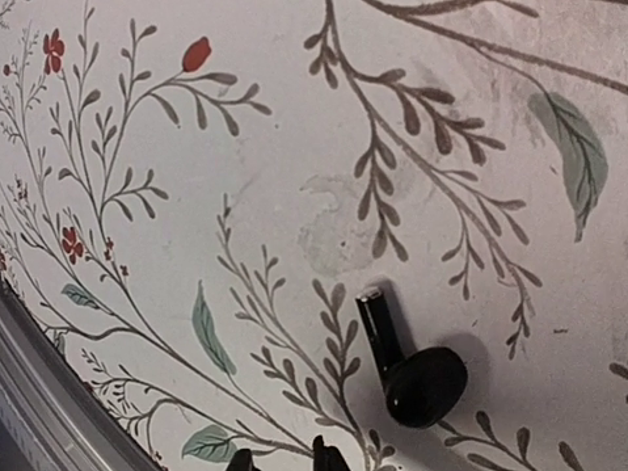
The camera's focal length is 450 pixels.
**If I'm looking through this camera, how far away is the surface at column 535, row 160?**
Along the camera's viewing axis, the surface at column 535, row 160 is 7.4 centimeters out.

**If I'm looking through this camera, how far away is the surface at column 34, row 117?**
Along the camera's viewing axis, the surface at column 34, row 117 is 15.8 centimeters out.

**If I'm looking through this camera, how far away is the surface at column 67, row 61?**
Along the camera's viewing axis, the surface at column 67, row 61 is 13.9 centimeters out.

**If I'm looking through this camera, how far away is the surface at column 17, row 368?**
Along the camera's viewing axis, the surface at column 17, row 368 is 23.0 centimeters out.

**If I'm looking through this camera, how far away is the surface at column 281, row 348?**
Along the camera's viewing axis, the surface at column 281, row 348 is 11.3 centimeters out.

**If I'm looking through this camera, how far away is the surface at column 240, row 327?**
Along the camera's viewing axis, the surface at column 240, row 327 is 11.9 centimeters out.

